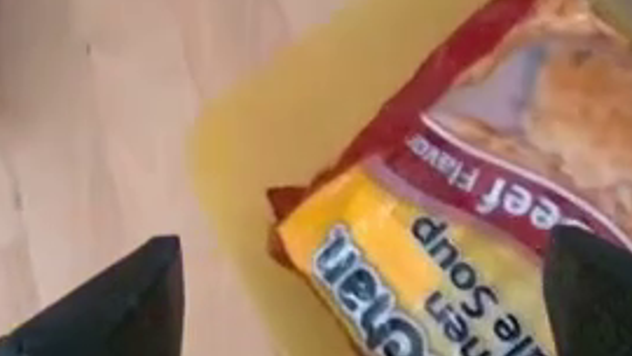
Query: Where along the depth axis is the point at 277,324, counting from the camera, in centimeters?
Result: Around 27.4 centimeters
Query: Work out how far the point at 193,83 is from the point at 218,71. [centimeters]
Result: Around 1.2 centimeters
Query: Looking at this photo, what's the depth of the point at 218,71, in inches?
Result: Around 12.3 inches
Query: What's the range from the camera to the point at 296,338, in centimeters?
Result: Around 27.0 centimeters
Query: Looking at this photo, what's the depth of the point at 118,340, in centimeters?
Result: Around 7.5 centimeters
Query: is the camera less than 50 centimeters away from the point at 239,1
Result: Yes
